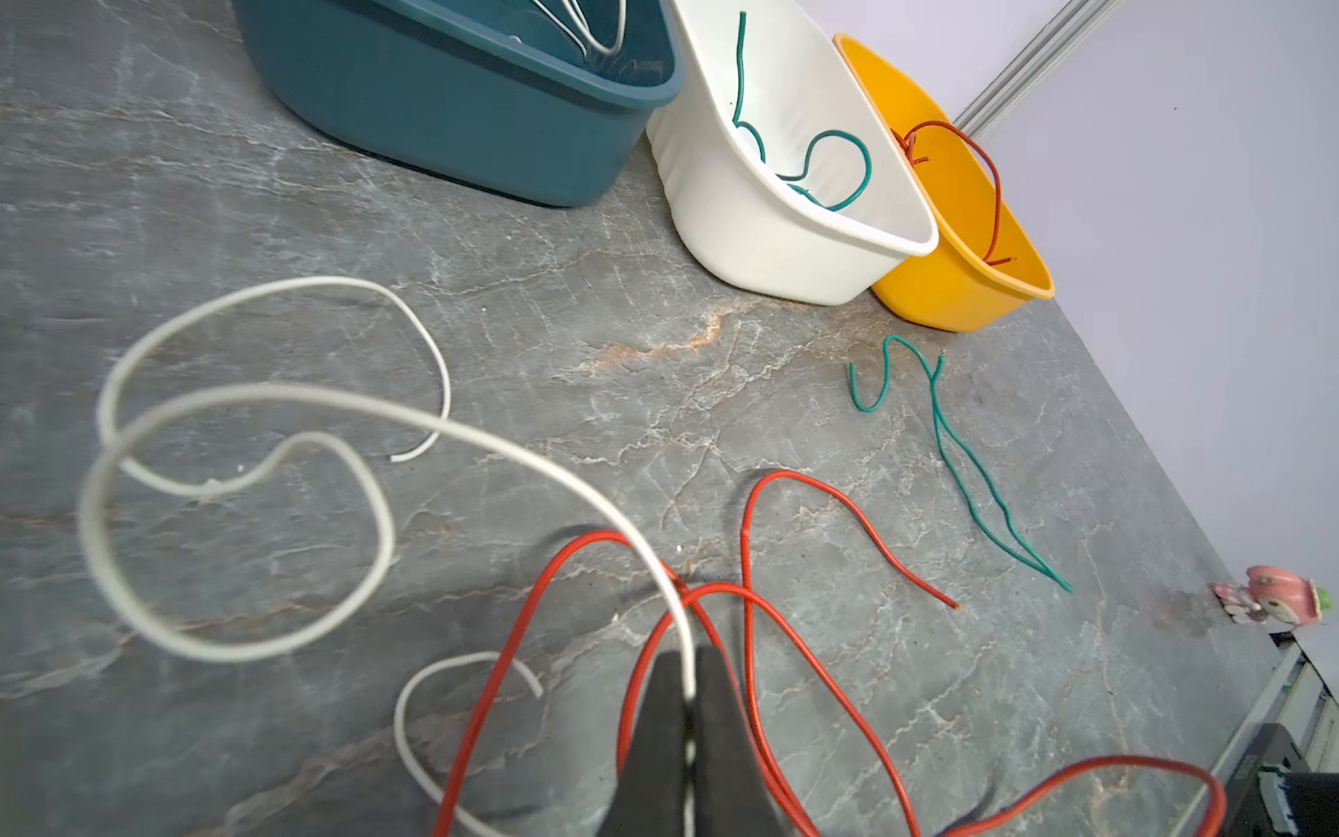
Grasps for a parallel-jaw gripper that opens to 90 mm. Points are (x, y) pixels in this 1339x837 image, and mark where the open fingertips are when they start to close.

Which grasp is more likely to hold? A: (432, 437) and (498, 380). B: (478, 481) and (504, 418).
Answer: B

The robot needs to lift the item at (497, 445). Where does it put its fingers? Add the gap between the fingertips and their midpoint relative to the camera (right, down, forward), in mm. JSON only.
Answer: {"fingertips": [[513, 529], [573, 423]], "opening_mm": 43, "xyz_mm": [-45, 19, 161]}

